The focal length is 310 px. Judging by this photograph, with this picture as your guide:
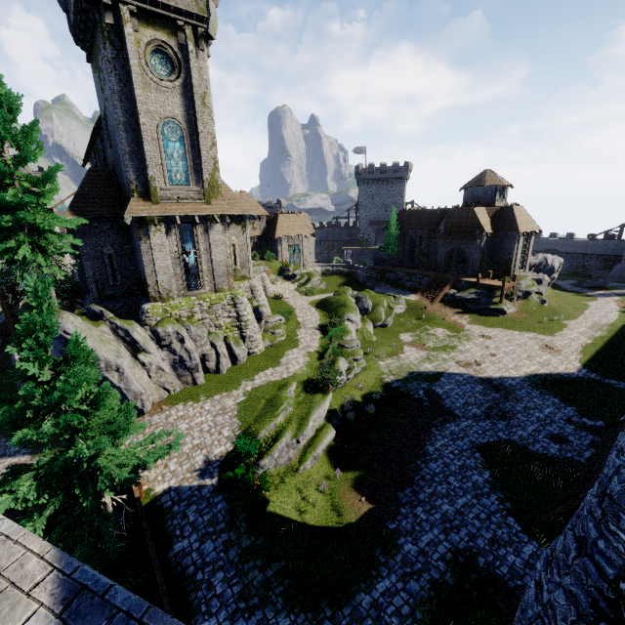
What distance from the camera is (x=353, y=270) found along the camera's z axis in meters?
51.9

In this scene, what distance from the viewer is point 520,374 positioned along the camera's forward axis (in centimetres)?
2531

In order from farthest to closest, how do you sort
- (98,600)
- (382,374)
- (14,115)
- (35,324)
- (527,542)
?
(382,374)
(14,115)
(527,542)
(35,324)
(98,600)

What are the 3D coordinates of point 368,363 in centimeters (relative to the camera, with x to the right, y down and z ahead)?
(479, 438, 2667)

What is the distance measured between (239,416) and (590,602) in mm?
15030

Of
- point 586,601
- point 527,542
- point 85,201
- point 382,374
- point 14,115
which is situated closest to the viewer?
point 586,601

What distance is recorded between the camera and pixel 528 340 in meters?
31.5

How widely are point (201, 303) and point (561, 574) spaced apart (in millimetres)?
21732

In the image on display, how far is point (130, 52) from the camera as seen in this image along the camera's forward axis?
17.2 m

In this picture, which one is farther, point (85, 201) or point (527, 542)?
point (85, 201)

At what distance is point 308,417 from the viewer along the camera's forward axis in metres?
16.9

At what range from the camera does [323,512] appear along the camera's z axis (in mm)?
14305

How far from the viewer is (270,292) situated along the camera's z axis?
36938 millimetres

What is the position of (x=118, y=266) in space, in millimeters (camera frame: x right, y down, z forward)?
(-13598, -3254, 21922)

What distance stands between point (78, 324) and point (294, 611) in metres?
16.8

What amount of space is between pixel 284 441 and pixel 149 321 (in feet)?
39.2

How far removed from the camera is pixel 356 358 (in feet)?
82.5

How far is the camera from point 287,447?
15.7 metres

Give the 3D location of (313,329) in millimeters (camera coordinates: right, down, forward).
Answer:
(139, 1623, 29672)

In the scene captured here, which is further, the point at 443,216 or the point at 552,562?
the point at 443,216

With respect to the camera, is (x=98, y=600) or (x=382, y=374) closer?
(x=98, y=600)

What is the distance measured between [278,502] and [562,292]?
54451mm

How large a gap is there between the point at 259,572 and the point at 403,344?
2357cm
